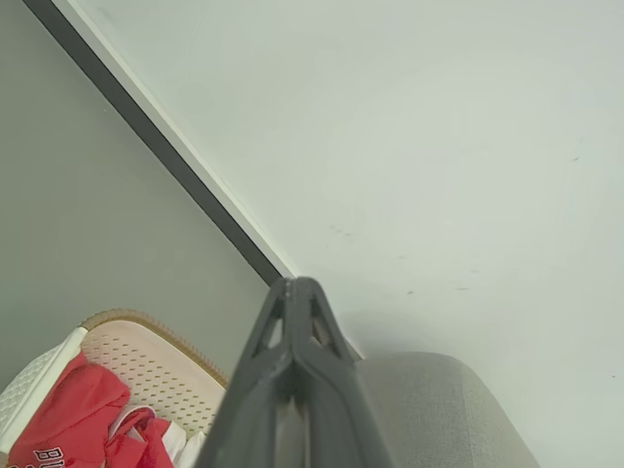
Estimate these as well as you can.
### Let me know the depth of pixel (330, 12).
Pixel (330, 12) is at a depth of 603 millimeters.

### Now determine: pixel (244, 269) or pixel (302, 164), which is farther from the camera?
Looking at pixel (244, 269) and pixel (302, 164), the one further back is pixel (244, 269).

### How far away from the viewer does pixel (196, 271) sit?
Judging by eye, pixel (196, 271) is 748 millimeters from the camera.

